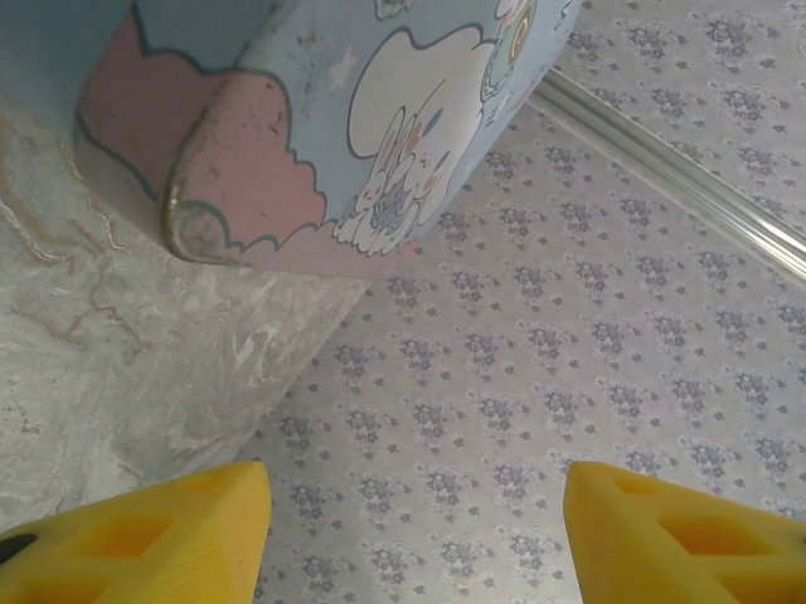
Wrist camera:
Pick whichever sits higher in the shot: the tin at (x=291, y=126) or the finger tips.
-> the tin at (x=291, y=126)
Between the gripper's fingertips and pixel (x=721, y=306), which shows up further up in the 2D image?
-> pixel (x=721, y=306)
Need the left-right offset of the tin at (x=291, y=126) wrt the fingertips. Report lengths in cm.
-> left: 1.6 cm
